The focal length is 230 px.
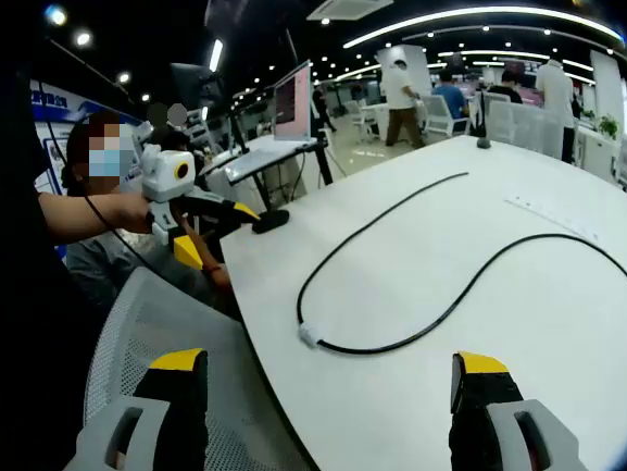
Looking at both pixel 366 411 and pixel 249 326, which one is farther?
pixel 249 326

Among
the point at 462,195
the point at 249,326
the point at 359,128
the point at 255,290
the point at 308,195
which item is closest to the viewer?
the point at 249,326

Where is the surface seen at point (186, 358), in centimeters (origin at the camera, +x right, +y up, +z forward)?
(-5.9, -5.5, 8.2)

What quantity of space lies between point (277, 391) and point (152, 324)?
173mm

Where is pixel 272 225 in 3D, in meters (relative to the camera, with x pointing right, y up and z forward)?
(-0.098, 0.023, 0.539)

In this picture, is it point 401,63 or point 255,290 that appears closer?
point 255,290

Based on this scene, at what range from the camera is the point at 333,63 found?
4699 mm

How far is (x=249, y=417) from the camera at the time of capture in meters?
0.204

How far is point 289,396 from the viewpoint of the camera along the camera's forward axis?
0.206 m

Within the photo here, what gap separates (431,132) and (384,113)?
1355 mm

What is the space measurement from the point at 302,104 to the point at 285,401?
68.1 centimetres

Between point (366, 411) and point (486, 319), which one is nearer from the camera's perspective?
point (366, 411)

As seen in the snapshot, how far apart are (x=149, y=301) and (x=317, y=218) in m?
0.389

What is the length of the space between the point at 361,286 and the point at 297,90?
596 millimetres

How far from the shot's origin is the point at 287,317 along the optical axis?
30.8 centimetres

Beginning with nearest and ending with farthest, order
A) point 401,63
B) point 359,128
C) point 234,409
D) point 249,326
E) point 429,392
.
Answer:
point 429,392
point 234,409
point 249,326
point 401,63
point 359,128

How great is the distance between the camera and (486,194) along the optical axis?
1.434 feet

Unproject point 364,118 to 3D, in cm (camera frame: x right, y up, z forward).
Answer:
(96.1, 226.6, 393.6)

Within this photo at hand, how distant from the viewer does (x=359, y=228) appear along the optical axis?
0.447 metres

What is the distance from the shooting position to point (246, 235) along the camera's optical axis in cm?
55.0

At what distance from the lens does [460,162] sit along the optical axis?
63.2 cm

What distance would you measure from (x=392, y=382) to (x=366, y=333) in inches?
2.85

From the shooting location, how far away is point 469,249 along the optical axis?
315 millimetres
